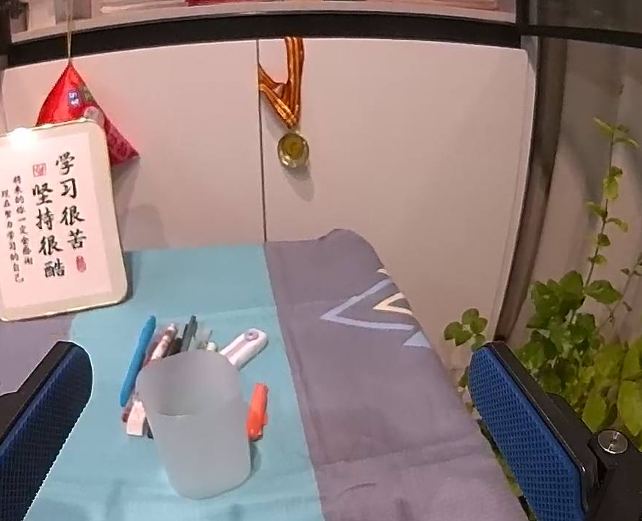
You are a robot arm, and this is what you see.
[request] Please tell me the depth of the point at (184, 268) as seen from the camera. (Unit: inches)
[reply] 24.6
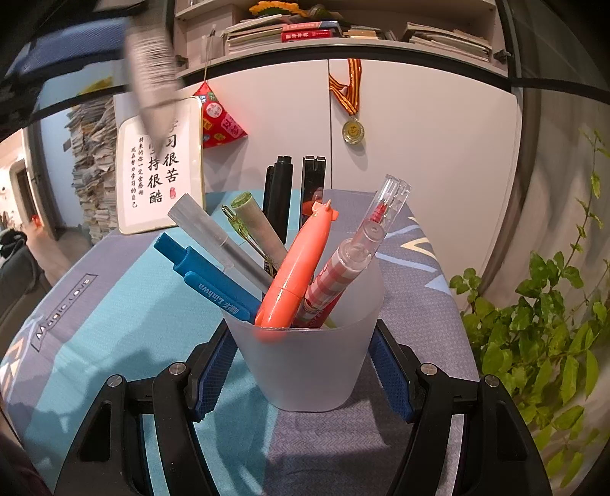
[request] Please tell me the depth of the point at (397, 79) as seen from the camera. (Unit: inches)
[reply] 15.9
